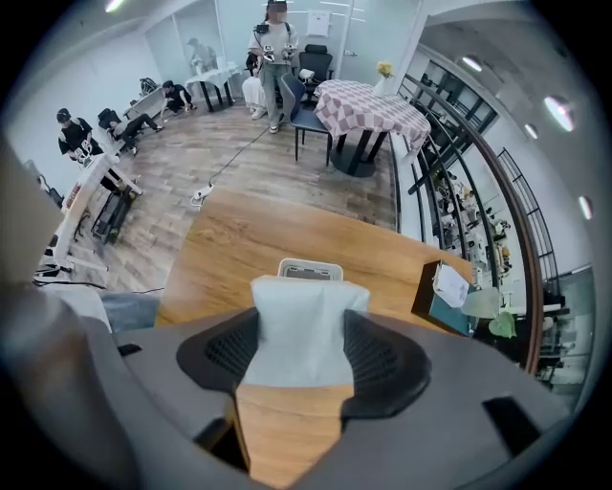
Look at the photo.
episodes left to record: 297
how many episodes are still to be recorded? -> 297 episodes
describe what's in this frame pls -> A gripper holds a soft white item over a wooden table in a bright office-like room, with several people and a round table with a checkered cloth in the background.
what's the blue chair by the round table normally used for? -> Sitting on
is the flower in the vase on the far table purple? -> No, it's yellow
How far away does the point located at 308,271 sit from the point where this was shot? Reply in plain English. -> The point located at 308,271 sits 324 mm from the camera.
